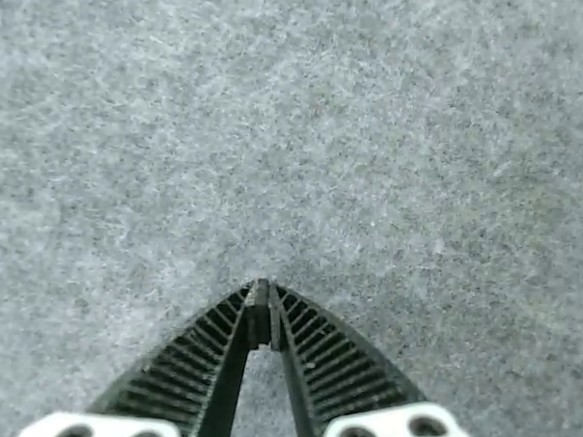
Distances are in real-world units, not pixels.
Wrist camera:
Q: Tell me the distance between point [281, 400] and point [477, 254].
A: Around 7.9 centimetres.
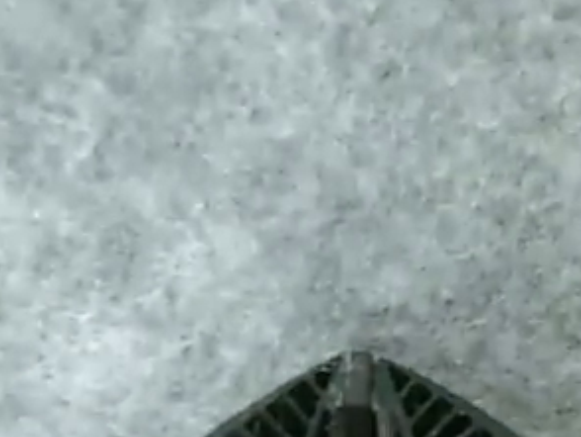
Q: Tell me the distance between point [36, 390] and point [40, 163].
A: Around 3.1 centimetres.
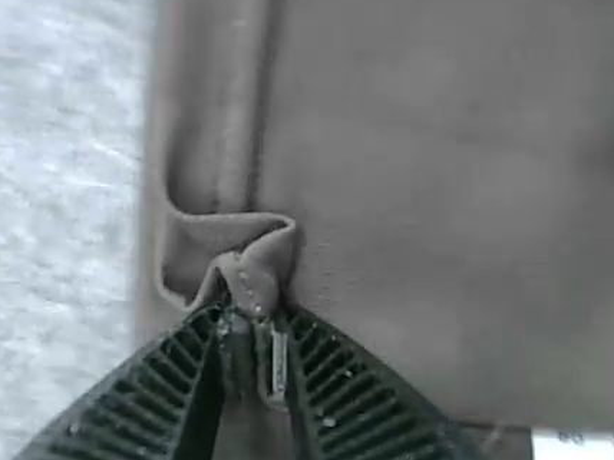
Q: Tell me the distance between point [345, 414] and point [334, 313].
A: Around 3.0 centimetres.
